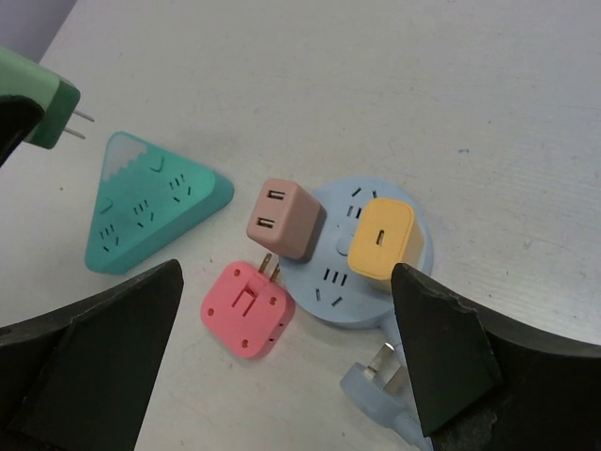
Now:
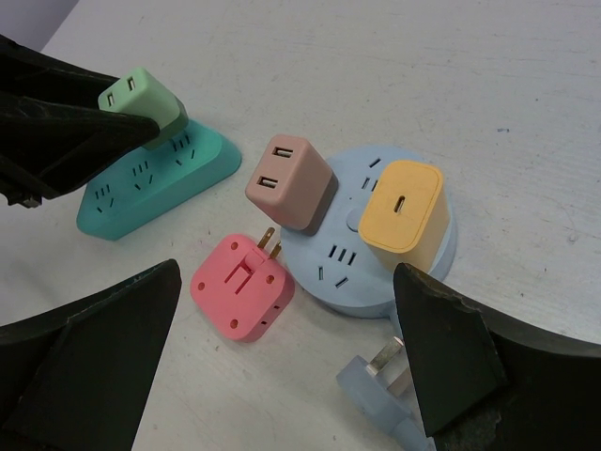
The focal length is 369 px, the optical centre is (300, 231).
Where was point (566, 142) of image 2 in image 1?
[517, 159]
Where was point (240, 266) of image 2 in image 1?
[245, 291]
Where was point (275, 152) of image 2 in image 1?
[269, 195]
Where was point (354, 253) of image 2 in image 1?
[345, 275]
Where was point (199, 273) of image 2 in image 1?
[207, 300]
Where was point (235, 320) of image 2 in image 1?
[245, 340]
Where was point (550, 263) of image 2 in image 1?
[511, 267]
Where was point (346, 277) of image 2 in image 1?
[341, 297]
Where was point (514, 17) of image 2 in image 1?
[464, 46]
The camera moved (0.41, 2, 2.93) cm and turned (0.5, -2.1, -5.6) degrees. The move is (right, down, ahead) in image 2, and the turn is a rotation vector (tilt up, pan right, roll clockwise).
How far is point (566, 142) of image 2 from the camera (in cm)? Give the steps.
Match in image 1: (517, 159)
Lens distortion: small
With the camera's turn undone = (517, 159) rotated by (-0.5, 2.1, 5.6) degrees = (541, 183)
Disparity in y = 183 − 142 = 41 px
Pixels from centre = 183 − 231 = -48 px
Depth = (focal length × move down − pixels from centre × move ahead) / disparity = (369 × 2 − (-48) × 2.93) / 41 = (738 − (-140.64)) / 41 = 878.64 / 41 = 21.4 cm
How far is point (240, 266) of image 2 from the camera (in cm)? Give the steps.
Match in image 1: (245, 291)
Lens distortion: small
With the camera's turn undone = (245, 291) rotated by (-0.5, 2.1, 5.6) degrees = (253, 289)
Disparity in y = 289 − 266 = 23 px
Pixels from centre = 289 − 231 = 58 px
Depth = (focal length × move down − pixels from centre × move ahead) / disparity = (369 × 2 − 58 × 2.93) / 23 = (738 − 169.94) / 23 = 568.06 / 23 = 24.7 cm
